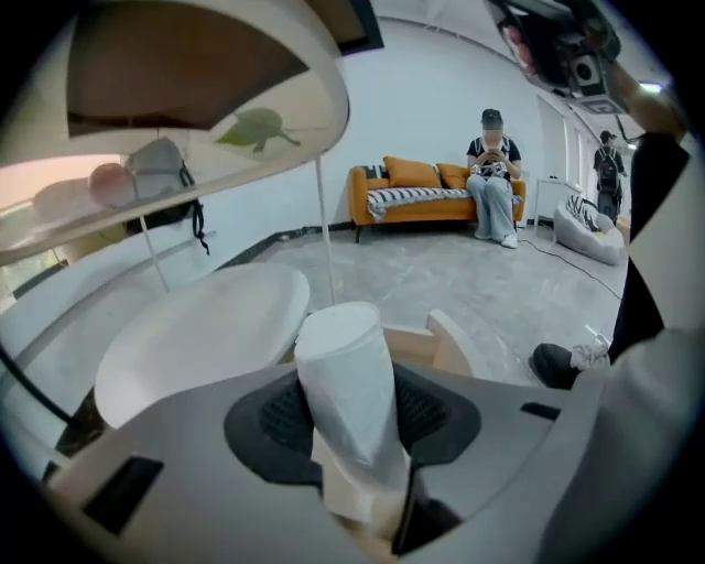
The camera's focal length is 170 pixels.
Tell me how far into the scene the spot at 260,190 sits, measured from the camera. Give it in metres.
About 1.333 m
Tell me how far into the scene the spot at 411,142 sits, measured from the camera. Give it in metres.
About 1.443 m
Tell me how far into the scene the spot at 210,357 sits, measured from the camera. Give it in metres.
About 0.152 m
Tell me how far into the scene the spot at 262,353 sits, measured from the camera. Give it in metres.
About 0.157 m
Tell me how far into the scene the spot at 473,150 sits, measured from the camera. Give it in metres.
About 1.101 m
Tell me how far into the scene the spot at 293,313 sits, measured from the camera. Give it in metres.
About 0.216 m
